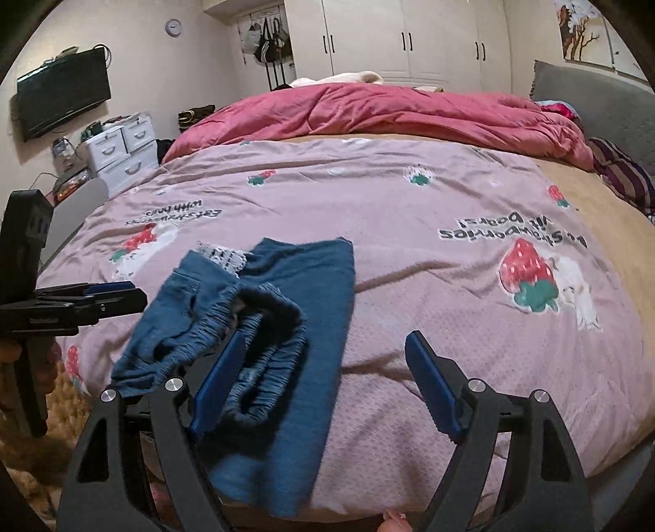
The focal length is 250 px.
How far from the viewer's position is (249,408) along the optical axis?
0.13 metres

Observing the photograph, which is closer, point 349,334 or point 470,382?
point 470,382

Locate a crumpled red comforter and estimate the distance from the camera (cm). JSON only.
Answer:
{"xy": [389, 111], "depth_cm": 68.9}

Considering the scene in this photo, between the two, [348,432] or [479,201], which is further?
[479,201]

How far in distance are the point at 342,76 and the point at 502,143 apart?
0.95m

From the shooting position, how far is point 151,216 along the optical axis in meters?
0.43

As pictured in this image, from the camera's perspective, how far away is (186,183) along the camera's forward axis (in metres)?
0.54

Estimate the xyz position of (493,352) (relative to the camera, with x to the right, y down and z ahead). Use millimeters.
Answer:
(128, 63, 152)

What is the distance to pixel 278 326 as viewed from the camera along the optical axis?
0.17 metres

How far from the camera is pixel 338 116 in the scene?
2.396 feet

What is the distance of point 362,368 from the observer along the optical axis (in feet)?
0.54

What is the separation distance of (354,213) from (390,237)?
71 millimetres

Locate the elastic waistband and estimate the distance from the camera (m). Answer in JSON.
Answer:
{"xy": [262, 348], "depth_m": 0.158}

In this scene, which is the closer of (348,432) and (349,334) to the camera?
(348,432)

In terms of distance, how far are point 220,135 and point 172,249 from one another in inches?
27.14

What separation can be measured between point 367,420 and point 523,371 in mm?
122

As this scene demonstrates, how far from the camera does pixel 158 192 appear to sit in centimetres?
50.7

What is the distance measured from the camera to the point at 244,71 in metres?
2.50

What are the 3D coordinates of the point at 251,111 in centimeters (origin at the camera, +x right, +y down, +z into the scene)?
(-27.5, -59.4, 77.8)
